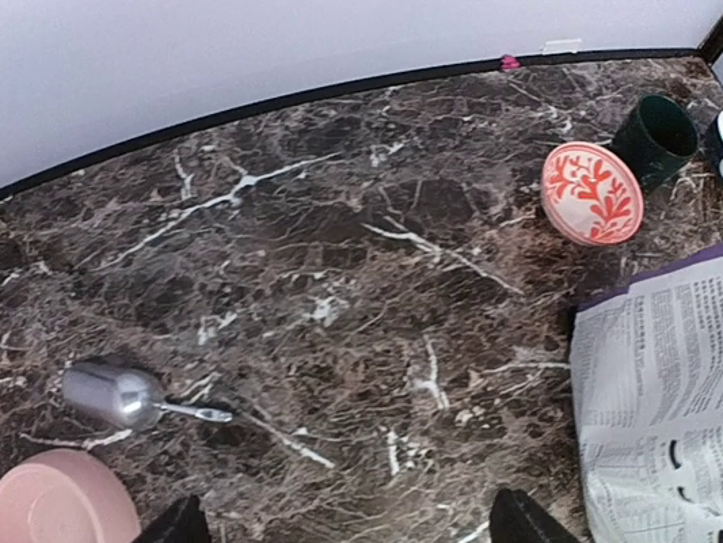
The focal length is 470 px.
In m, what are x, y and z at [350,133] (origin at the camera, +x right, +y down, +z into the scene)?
(-0.011, -0.151, 0.496)

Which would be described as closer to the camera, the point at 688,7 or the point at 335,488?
the point at 335,488

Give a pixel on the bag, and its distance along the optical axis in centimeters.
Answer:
(691, 422), 20.4 centimeters

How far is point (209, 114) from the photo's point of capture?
20.47 inches

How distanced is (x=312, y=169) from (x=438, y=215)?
139 mm

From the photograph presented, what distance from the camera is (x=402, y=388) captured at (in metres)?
0.41

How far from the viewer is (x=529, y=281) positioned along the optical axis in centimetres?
44.3

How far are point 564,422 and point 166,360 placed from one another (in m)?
0.38

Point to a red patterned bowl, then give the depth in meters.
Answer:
(593, 192), 0.459 meters

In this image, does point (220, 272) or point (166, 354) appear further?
point (220, 272)

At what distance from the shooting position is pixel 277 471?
0.38 metres

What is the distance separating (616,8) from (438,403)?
571 mm

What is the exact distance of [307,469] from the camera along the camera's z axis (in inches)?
14.93

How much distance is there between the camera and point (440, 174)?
0.48 m

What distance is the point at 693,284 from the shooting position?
0.778 feet

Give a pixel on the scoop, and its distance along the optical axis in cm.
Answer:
[117,397], 36.1 cm

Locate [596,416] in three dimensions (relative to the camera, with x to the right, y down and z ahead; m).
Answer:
(0.176, 0.107, 0.306)

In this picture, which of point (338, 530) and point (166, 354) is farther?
point (166, 354)

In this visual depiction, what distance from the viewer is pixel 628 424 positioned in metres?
0.27

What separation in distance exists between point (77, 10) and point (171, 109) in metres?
0.18
